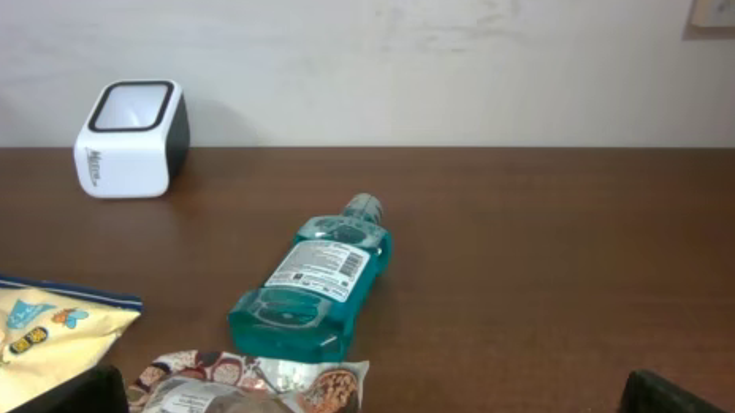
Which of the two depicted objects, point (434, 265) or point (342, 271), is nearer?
point (342, 271)

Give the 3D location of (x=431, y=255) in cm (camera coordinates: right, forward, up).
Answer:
(5.4, 43.1, -4.1)

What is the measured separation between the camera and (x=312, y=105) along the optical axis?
61.6 cm

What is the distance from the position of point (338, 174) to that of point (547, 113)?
0.262 metres

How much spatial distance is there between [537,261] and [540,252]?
0.015 metres

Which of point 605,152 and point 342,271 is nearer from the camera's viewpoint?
point 342,271

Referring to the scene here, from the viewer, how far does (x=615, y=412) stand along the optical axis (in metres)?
0.291

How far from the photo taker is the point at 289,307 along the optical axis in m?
0.321

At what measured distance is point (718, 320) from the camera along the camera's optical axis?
35.6 centimetres

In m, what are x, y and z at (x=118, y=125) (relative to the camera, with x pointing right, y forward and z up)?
(-0.251, 0.516, 0.081)

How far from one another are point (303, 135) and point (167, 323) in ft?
1.074

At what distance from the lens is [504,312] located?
367mm

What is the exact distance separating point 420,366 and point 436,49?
380 mm

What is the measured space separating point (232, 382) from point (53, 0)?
1.656 feet

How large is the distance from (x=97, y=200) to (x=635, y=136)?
0.616m

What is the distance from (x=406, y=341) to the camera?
0.345 meters

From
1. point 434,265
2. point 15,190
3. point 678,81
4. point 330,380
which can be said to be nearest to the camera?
point 330,380

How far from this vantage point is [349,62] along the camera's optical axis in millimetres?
590

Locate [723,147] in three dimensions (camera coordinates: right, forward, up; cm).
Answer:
(43.7, 62.3, 7.2)

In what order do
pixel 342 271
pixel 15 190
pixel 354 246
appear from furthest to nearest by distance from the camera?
1. pixel 15 190
2. pixel 354 246
3. pixel 342 271

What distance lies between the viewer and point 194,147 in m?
0.641

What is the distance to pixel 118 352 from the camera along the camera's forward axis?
33.9 centimetres

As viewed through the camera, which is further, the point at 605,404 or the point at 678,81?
the point at 678,81
